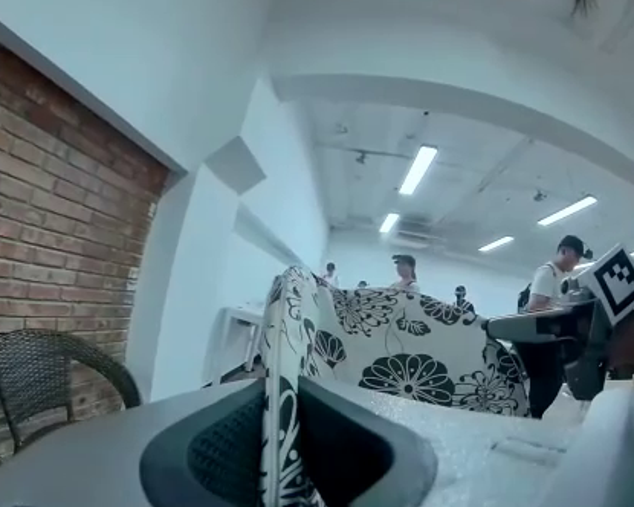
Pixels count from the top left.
The distance from the camera to the spot at (202, 164) is 99 cm.
The spot at (265, 206) and the spot at (254, 306) sit about 98 cm from each other.
The camera sees the spot at (265, 264) at a depth of 259 cm.
In camera coordinates, the spot at (335, 193) has a depth of 457 cm.
The camera sees the spot at (211, 321) at a depth of 124 cm.
From where the picture was taken, the spot at (452, 255) is about 543 cm away.
Of the spot at (254, 306) and the spot at (265, 206), the one farther from the camera is the spot at (254, 306).
